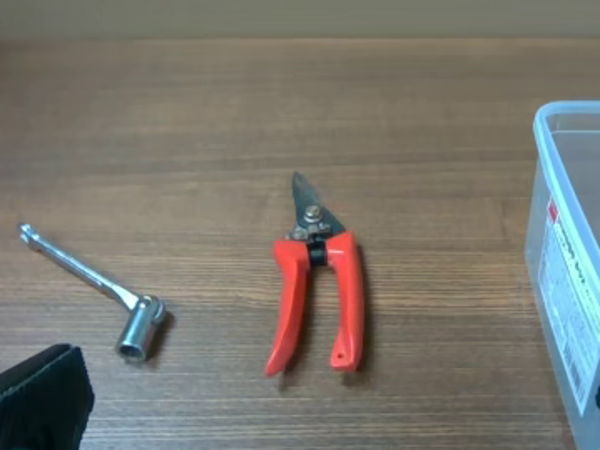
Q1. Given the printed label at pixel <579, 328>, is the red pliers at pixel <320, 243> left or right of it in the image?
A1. left

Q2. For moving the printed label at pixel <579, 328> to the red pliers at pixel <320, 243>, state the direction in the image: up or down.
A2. up

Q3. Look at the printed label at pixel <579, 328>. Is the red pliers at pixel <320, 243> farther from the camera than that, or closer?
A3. farther

